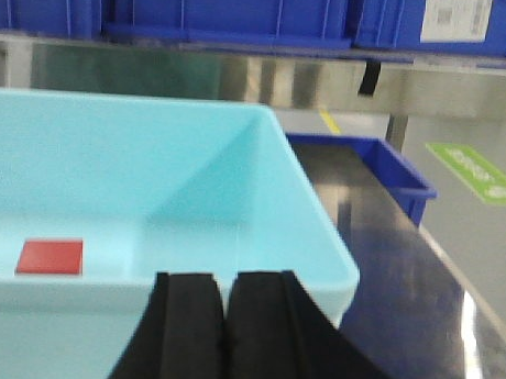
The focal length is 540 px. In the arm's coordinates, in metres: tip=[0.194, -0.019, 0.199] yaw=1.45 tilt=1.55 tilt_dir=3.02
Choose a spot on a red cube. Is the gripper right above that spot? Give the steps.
Red cube: pixel (50, 255)
Spot straight below the gripper: (223, 295)
Offset right in the picture ≈ -0.096 m
Offset up in the picture ≈ 0.183 m
Picture right, in the arm's axes = (cos(yaw), sin(yaw)) = (cos(1.45), sin(1.45)) = (0.121, 0.993)
Picture up, in the arm's axes = (-sin(yaw), cos(yaw)) = (-0.993, 0.121)
Move = offset right * picture right + offset up * picture up = -0.096 * (0.121, 0.993) + 0.183 * (-0.993, 0.121) = (-0.193, -0.073) m
Target = tip + move = (0.194, -0.019) + (-0.193, -0.073) = (0.001, -0.092) m
Distance to move = sqrt((-0.193)^2 + (-0.073)^2) = 0.206 m
Lined up (within 0.02 m)? 0.206 >= 0.02, so no
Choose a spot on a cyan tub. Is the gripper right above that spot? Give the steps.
Cyan tub: pixel (91, 152)
Spot straight below the gripper: (223, 295)
Offset right in the picture ≈ -0.095 m
Offset up in the picture ≈ 0.298 m
Picture right, in the arm's axes = (cos(yaw), sin(yaw)) = (cos(1.45), sin(1.45)) = (0.121, 0.993)
Picture up, in the arm's axes = (-sin(yaw), cos(yaw)) = (-0.993, 0.121)
Move = offset right * picture right + offset up * picture up = -0.095 * (0.121, 0.993) + 0.298 * (-0.993, 0.121) = (-0.307, -0.058) m
Target = tip + move = (0.194, -0.019) + (-0.307, -0.058) = (-0.113, -0.077) m
Distance to move = sqrt((-0.307)^2 + (-0.058)^2) = 0.312 m
Lined up (within 0.02 m)? 0.312 >= 0.02, so no
